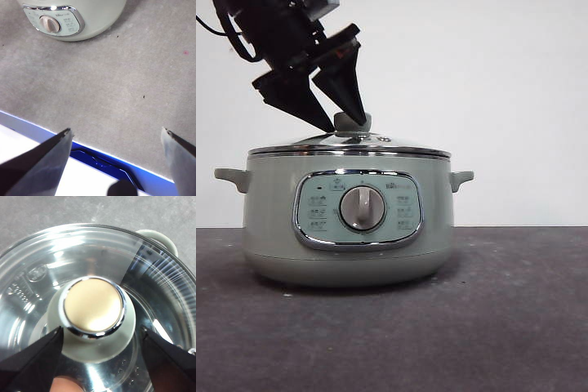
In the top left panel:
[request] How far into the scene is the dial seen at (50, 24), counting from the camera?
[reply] 349mm
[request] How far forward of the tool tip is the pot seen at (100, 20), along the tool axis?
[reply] 299mm
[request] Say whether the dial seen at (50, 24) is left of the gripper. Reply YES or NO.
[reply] YES
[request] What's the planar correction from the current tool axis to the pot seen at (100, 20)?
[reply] 39mm left, 82mm up
